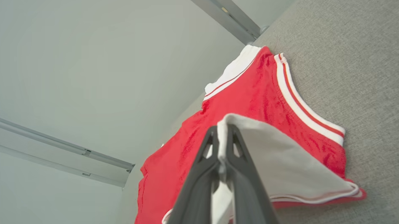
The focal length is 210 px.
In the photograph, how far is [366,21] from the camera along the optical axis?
201mm

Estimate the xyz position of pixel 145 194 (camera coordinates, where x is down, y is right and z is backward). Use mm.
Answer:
(186, -121, -468)

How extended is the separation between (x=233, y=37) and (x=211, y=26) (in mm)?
81

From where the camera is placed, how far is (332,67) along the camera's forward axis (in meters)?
0.210

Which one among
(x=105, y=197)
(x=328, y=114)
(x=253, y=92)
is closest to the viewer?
(x=328, y=114)

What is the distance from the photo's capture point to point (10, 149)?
925 millimetres

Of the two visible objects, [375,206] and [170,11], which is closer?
[375,206]

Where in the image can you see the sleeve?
[278,162]

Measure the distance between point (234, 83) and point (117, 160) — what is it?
1.013m

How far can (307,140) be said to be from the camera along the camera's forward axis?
189mm

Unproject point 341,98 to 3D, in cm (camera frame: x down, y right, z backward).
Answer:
(-1.3, 13.5, -18.6)

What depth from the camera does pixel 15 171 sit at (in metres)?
0.878

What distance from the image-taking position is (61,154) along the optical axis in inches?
40.40

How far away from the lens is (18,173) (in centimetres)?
88.0

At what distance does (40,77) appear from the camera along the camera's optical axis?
0.818 meters

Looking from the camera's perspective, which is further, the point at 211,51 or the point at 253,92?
the point at 211,51

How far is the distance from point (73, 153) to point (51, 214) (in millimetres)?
291

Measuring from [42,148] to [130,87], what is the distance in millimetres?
554
